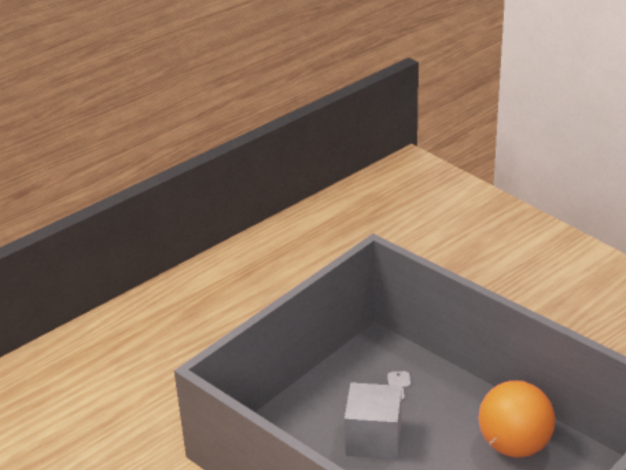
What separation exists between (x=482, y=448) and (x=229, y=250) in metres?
0.459

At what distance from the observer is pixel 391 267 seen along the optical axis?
1332mm

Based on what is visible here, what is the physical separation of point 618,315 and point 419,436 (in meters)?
0.312

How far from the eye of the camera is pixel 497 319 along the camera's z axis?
49.22 inches

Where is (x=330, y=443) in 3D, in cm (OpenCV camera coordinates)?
(1.8, 21.6, 124.3)

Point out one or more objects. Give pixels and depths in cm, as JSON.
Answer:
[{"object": "cube", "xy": [372, 421], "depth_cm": 119.3}]

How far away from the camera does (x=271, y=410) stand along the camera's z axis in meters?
1.286

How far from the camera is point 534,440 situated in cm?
117.5

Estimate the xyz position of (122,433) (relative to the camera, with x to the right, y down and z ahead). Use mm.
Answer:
(-202, 210, 1270)

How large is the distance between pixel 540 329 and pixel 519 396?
77 mm

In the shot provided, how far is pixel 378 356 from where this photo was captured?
1.350 metres

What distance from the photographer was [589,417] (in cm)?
122.1

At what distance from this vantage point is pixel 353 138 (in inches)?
64.40

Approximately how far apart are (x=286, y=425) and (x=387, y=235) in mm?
365

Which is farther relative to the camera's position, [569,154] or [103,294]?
[569,154]

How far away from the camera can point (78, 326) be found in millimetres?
1419
